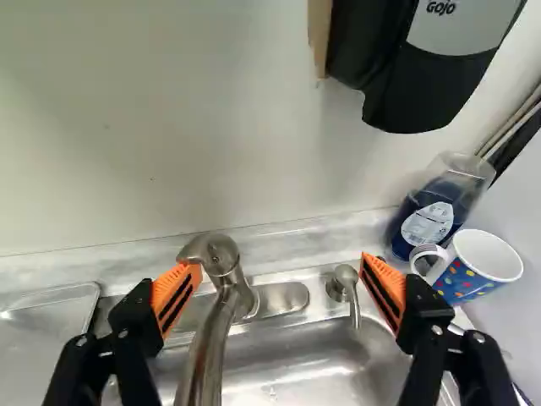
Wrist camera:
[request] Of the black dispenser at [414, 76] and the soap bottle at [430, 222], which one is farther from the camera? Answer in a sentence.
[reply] For the soap bottle at [430, 222] versus the black dispenser at [414, 76], the deeper object is the soap bottle.
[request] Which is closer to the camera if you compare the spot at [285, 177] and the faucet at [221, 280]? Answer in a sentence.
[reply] In the depth comparison of the spot at [285, 177] and the faucet at [221, 280], the closer one is the faucet at [221, 280].
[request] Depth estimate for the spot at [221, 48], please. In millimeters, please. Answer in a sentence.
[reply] Measured from the camera, the spot at [221, 48] is 191 millimeters away.
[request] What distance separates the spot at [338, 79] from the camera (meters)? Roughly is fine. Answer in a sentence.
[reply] From the lens, the spot at [338, 79] is about 0.21 meters away.
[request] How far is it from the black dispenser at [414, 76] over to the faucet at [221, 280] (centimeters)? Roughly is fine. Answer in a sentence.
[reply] The straight-line distance between the black dispenser at [414, 76] and the faucet at [221, 280] is 28 centimeters.
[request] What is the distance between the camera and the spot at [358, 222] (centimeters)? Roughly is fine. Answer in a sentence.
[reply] The distance from the camera to the spot at [358, 222] is 40 centimeters.
